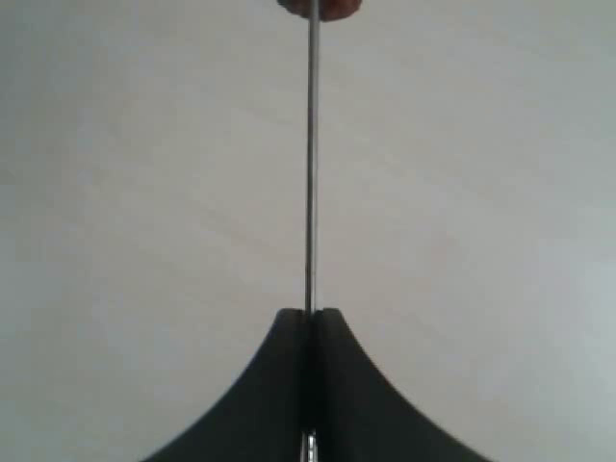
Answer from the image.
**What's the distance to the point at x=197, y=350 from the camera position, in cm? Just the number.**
24.1

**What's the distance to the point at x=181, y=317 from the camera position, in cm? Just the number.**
23.8

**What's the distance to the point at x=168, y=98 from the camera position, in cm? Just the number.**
21.7

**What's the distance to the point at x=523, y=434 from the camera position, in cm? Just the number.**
24.6

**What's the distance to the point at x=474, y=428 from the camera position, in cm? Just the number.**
24.6

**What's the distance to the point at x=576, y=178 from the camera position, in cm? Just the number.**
22.0

